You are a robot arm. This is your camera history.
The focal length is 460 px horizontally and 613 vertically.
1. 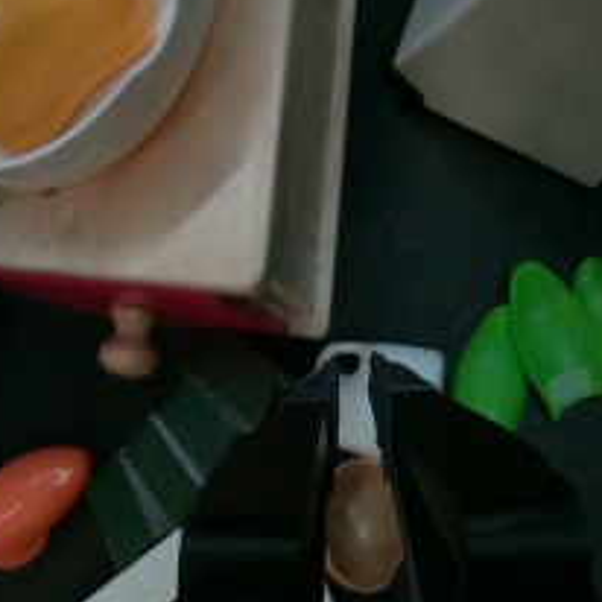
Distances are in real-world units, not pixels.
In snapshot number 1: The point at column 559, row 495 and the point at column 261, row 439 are 0.056 m apart.
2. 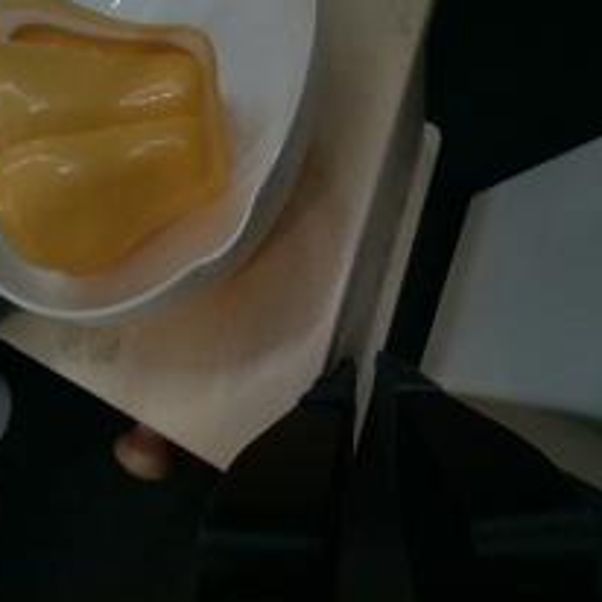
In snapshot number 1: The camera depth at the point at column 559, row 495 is 0.070 m.
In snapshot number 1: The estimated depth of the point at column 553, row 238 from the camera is 0.199 m.
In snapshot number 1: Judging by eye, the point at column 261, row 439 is 0.095 m from the camera.
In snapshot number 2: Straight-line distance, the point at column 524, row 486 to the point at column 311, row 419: 0.046 m.
